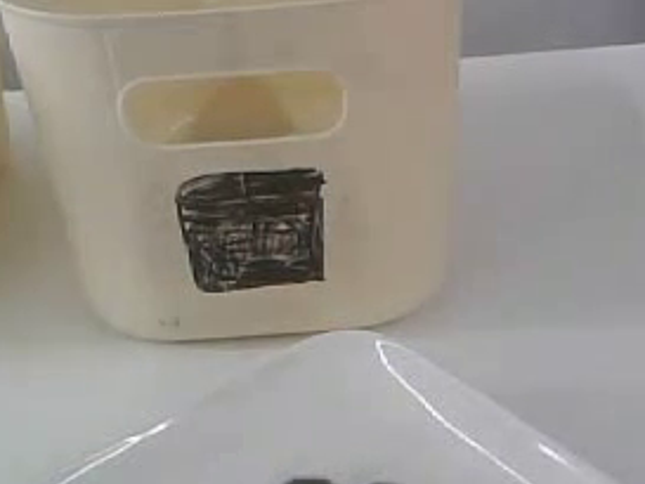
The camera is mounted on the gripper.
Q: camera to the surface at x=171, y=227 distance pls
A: The depth is 45 centimeters.
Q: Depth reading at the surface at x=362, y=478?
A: It's about 39 centimeters away.
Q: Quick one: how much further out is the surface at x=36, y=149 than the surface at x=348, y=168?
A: 24 centimeters more distance.
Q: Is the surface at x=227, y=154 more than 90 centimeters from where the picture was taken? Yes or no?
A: no
